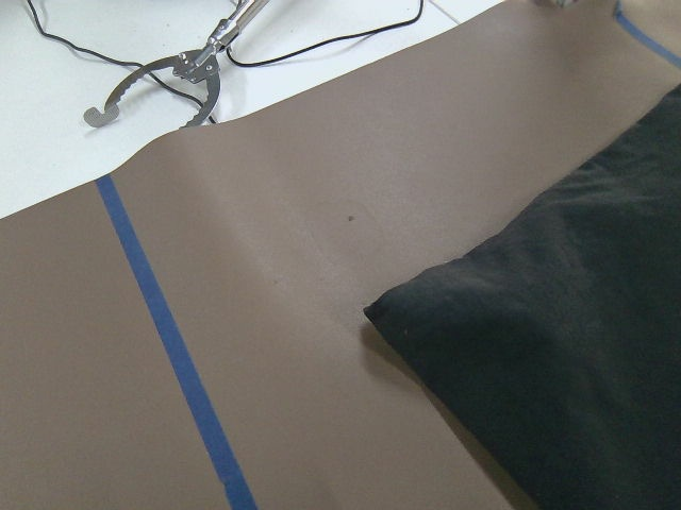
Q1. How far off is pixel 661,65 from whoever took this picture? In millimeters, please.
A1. Its depth is about 360mm.

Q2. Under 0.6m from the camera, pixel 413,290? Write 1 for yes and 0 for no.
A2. 1

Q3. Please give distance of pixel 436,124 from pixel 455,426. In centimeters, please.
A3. My estimate is 20.0cm.

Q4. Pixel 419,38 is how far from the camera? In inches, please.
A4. That's 22.2in.

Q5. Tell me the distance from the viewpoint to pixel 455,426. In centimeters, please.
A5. About 23.3cm.

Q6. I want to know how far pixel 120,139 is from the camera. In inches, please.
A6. About 19.3in from the camera.

